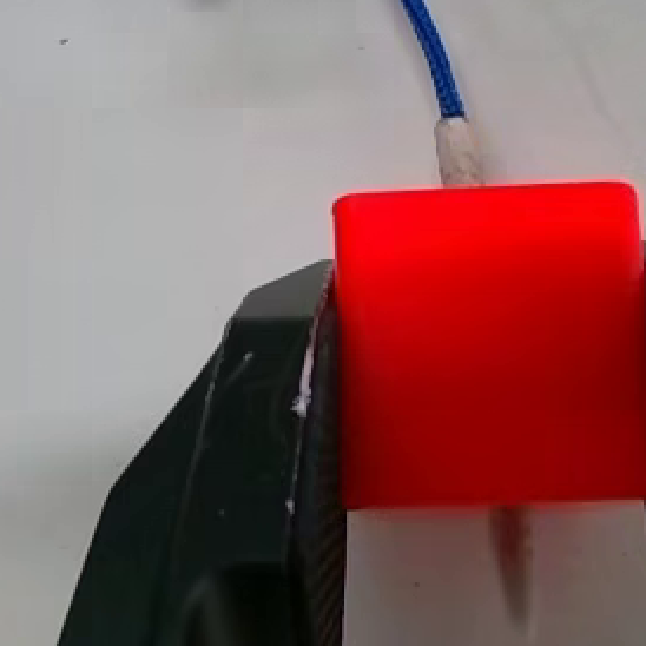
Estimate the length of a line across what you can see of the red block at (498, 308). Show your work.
Real size ≈ 2.9 cm
Edges: (495, 184), (505, 504)
Apparent size = √((505 − 495)² + (504 − 184)²) = 320 px
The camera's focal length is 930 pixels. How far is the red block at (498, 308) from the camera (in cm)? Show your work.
Depth = focal length × real size / apparent size = 930 × 2.9 / 320 = 8.4 cm
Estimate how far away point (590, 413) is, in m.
0.081
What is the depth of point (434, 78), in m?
0.115
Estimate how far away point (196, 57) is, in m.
0.120
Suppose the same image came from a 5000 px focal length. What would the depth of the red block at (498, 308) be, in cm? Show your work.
Depth = focal length × real size / apparent size = 5000 × 2.9 / 320 = 45.3 cm
